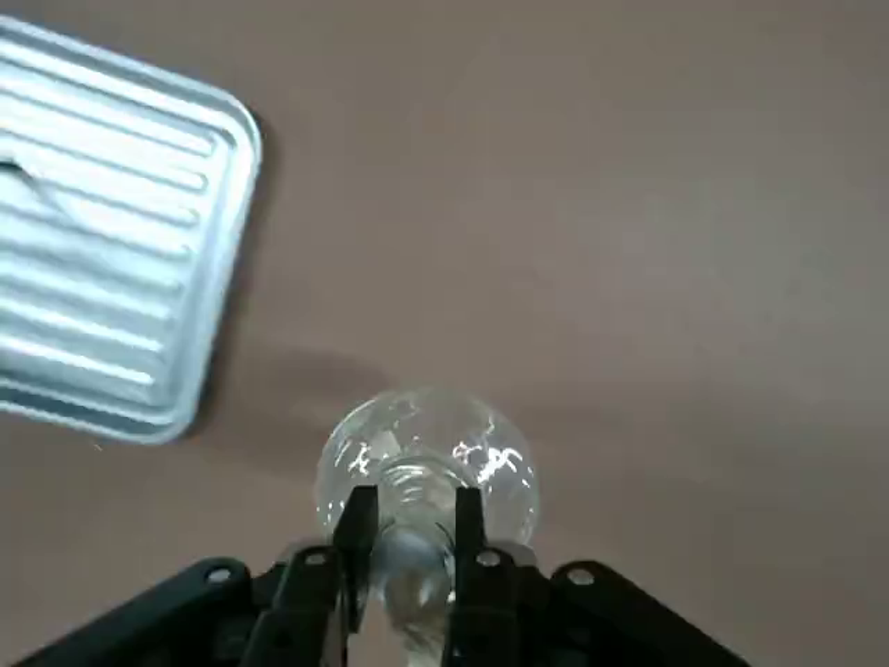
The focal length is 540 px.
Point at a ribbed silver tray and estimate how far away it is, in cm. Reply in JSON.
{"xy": [131, 159], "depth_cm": 29.1}
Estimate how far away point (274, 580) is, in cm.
10.7
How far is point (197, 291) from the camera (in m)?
0.30
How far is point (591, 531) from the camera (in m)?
0.34
